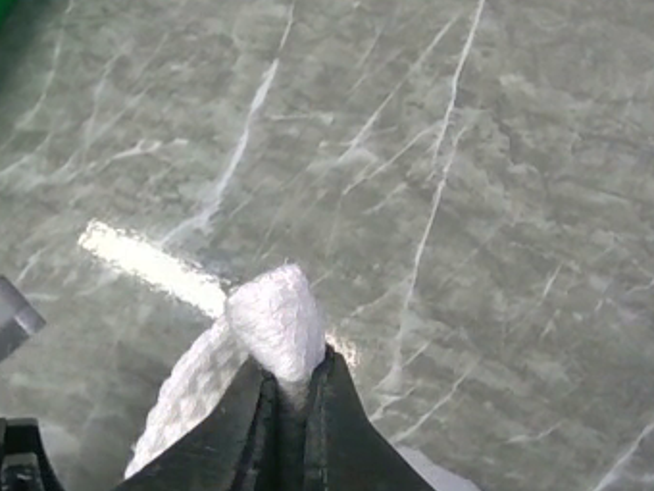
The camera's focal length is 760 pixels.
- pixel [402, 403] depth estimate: 359 millimetres.
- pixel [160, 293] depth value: 390 millimetres.
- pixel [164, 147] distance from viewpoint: 411 millimetres.
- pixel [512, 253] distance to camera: 371 millimetres.
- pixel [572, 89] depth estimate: 388 millimetres.
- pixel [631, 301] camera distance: 357 millimetres.
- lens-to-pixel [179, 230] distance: 398 millimetres.
